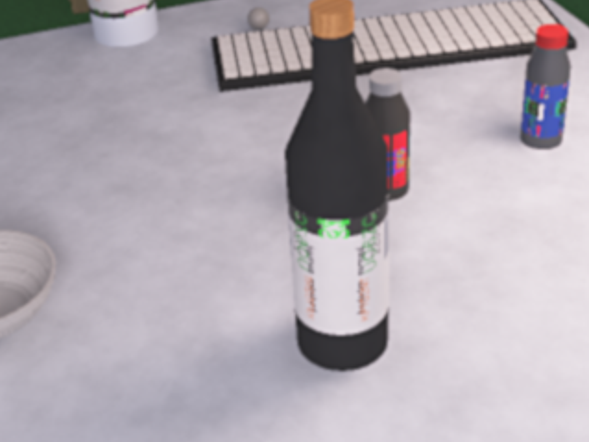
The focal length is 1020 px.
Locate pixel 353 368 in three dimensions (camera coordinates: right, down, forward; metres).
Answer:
(0.047, 0.119, 0.826)

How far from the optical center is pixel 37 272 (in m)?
0.914

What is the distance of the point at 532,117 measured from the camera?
1.059m

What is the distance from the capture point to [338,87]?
0.700 meters

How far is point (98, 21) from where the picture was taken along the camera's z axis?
1.322 meters

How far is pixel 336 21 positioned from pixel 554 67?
0.419m

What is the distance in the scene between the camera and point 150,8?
4.361 feet

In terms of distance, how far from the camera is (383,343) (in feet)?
2.733

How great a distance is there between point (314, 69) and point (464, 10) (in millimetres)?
674

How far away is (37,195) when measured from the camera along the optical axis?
105.6cm

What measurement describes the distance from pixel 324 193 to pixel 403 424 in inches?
7.51

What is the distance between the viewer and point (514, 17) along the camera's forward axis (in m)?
1.294

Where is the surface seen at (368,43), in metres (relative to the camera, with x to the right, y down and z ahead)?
(0.091, -0.219, 1.259)

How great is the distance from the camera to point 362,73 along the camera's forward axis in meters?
1.225

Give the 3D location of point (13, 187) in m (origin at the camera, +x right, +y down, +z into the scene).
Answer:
(-0.301, -0.035, 1.070)
